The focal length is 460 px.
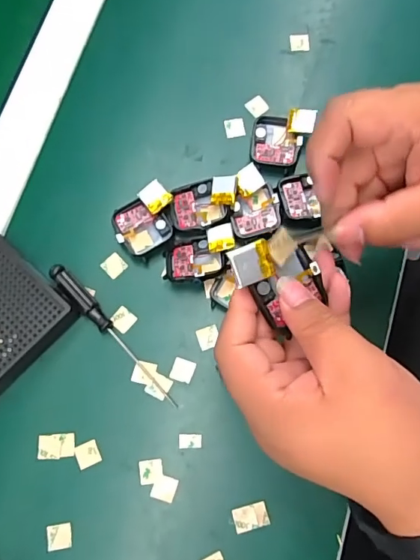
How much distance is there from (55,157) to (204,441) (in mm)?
245

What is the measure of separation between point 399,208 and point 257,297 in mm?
85

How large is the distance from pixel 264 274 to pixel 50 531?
0.751 ft

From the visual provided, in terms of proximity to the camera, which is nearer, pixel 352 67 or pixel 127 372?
pixel 127 372

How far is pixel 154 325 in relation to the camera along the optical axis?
342mm

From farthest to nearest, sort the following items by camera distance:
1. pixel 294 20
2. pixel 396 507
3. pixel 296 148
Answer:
pixel 294 20 > pixel 296 148 > pixel 396 507

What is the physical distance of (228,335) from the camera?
228mm

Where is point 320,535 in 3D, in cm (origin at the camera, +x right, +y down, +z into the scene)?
(7.5, 17.3, 30.1)

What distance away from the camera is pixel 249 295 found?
0.783ft

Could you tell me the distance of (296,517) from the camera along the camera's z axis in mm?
304

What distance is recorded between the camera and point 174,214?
1.160 ft

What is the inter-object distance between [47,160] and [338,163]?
243 millimetres

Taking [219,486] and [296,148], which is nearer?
[219,486]

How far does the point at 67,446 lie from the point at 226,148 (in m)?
0.254

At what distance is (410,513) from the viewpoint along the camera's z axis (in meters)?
0.195

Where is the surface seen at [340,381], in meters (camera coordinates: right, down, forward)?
(0.059, 0.045, 0.202)

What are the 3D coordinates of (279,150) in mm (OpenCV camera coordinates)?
(55, -102, 363)

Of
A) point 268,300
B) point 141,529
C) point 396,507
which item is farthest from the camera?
point 141,529

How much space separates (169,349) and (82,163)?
0.534 feet

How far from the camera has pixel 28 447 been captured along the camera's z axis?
321mm

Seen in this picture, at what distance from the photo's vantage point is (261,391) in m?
0.210

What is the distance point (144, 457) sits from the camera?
316 mm

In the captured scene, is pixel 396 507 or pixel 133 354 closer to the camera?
pixel 396 507
